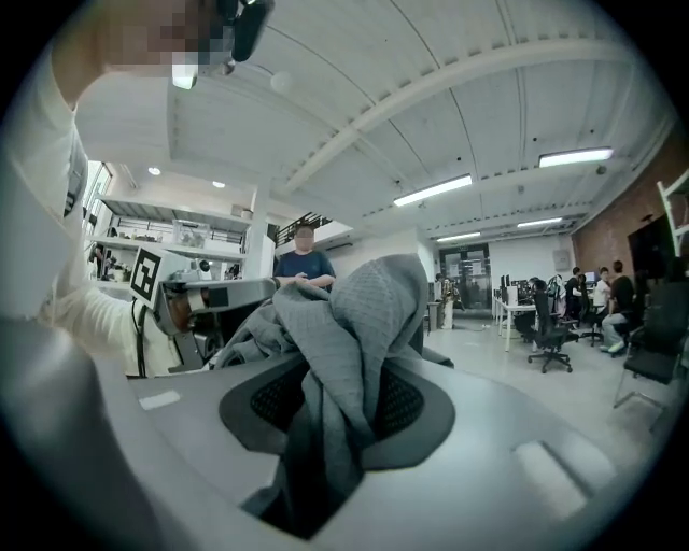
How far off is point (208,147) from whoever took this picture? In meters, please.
approximately 1.552 m
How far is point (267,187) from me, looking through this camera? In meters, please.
approximately 2.354 m
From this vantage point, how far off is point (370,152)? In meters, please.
approximately 1.910 m
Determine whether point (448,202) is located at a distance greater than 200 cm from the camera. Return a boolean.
true
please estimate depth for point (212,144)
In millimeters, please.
approximately 1524 mm
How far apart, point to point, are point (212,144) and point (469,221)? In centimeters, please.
approximately 577.9 cm
